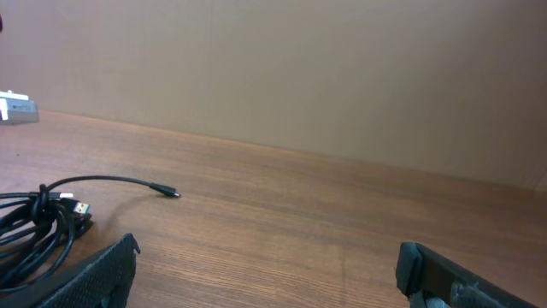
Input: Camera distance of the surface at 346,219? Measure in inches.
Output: Approximately 16.8 inches
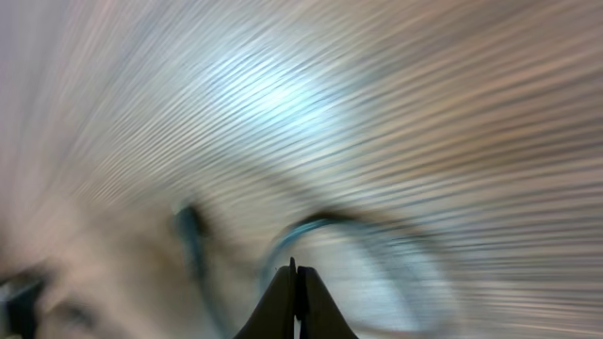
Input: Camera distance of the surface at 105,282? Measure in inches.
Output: Approximately 12.9 inches
